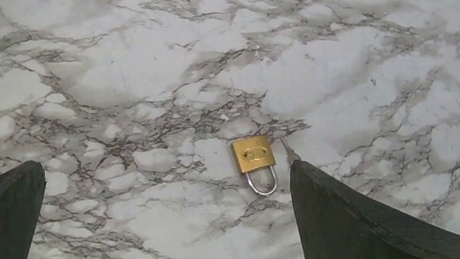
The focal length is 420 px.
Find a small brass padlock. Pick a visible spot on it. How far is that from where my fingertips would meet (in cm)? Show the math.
Where the fingertips would meet: at (165, 170), depth ~ 14.9 cm
Small brass padlock: at (251, 148), depth ~ 39.7 cm
Ahead = object depth - fingertip depth = 39.7 - 14.9 = 24.8 cm
Right of the fingertips ~ 7.0 cm
Down from the fingertips ~ 1.1 cm
Distance = sqrt(ahead**2 + right**2 + down**2) = sqrt(24.8**2 + 7.0**2 + 1.1**2) = 25.8 cm
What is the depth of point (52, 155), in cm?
37.0
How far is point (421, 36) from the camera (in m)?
0.506
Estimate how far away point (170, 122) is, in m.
0.403
